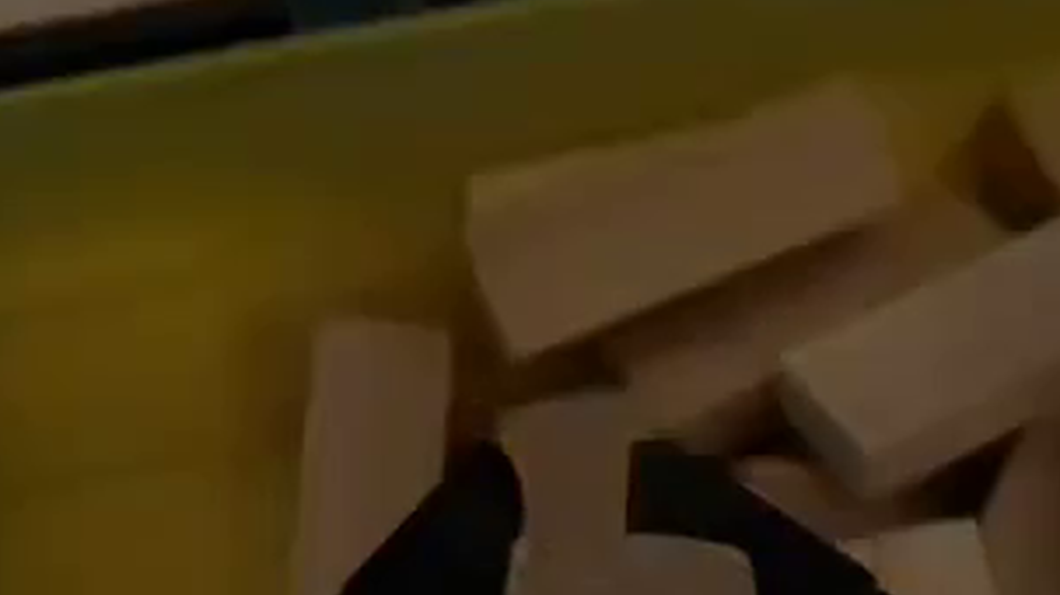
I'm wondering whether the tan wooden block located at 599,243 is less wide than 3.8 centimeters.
Yes
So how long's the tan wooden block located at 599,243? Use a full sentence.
The real-world length of the tan wooden block located at 599,243 comes to approximately 7.2 centimeters.
